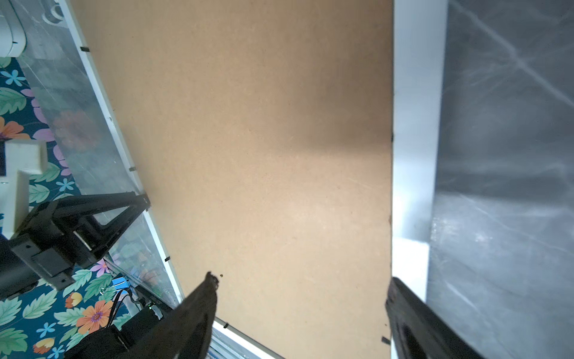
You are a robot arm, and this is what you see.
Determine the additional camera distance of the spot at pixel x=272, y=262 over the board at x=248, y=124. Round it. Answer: 4 centimeters
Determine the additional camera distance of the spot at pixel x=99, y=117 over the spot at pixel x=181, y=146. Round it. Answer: 12 centimeters
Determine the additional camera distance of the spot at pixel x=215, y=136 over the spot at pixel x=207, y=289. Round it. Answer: 8 centimeters
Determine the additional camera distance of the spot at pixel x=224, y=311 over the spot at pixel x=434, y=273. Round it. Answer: 14 centimeters
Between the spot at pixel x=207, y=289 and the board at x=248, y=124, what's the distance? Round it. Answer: 10 centimeters
